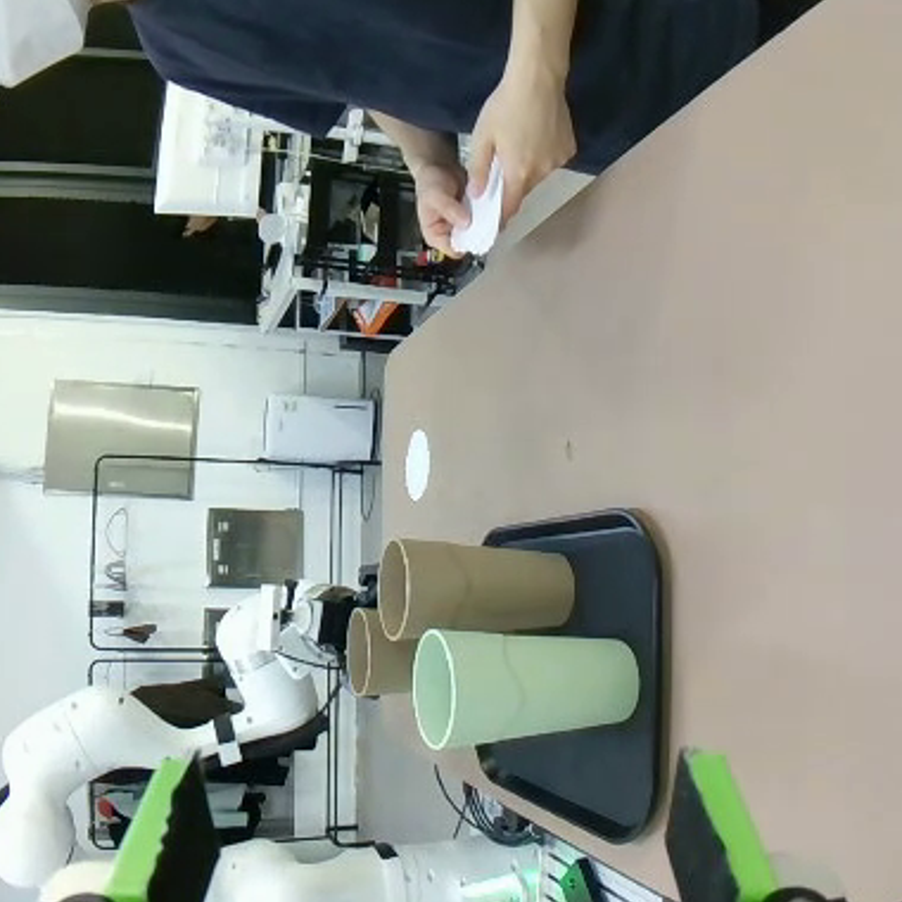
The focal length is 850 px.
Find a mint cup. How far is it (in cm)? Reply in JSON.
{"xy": [487, 687], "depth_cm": 58.2}
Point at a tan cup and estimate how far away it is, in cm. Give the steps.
Position in the image: (433, 585)
Opposite edges: (378, 589), (573, 589)
Apparent size = 573 - 378 = 195 px
Actual size ≈ 17.1 cm
Depth = focal length × actual size / apparent size = 850 × 17.1 / 195 = 74.5 cm
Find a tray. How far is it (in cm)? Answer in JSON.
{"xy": [596, 779], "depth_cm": 68.4}
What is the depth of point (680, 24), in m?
0.654
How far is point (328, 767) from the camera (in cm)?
460.4
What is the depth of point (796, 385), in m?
0.477
